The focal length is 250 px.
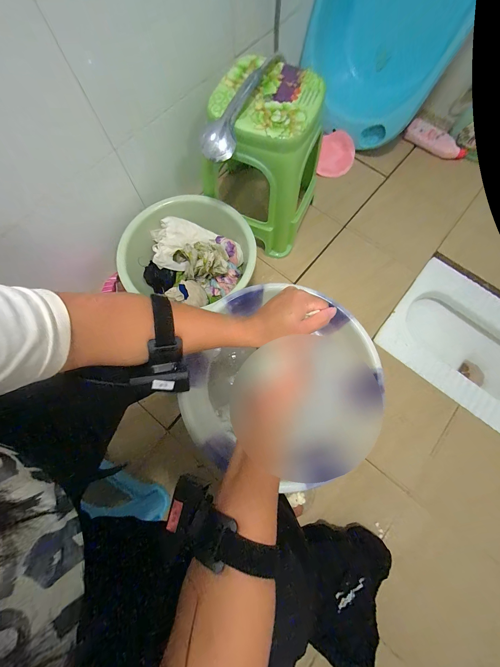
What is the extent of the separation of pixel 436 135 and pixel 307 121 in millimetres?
717

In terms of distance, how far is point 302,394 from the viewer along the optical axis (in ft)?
2.050

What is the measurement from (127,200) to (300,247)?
21.96 inches

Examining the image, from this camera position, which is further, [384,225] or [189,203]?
[384,225]

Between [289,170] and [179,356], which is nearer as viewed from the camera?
[179,356]

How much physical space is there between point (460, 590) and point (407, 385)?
1.534ft

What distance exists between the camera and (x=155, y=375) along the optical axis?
0.294 metres

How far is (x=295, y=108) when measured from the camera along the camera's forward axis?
0.547 m

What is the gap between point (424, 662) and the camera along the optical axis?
1.746ft

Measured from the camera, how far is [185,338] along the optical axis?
0.912 ft

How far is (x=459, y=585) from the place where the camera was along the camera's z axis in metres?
0.575

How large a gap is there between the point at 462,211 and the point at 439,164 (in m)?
0.203

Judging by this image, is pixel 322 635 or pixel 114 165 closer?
pixel 322 635

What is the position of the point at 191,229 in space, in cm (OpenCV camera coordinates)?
(-17.3, -30.7, 73.3)

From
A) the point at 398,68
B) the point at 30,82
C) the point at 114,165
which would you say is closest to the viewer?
the point at 30,82

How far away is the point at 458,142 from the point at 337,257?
63.5 centimetres

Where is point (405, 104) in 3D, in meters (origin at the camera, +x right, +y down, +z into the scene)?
(0.504, -0.741, 0.798)

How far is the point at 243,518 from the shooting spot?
216 mm

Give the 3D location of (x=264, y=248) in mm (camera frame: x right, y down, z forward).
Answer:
(47, -281, 816)

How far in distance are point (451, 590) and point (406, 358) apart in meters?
0.555

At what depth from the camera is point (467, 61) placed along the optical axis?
2.691 feet

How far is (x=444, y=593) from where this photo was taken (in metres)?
0.578

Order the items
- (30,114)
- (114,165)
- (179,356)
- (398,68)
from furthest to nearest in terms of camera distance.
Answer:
(398,68), (114,165), (30,114), (179,356)
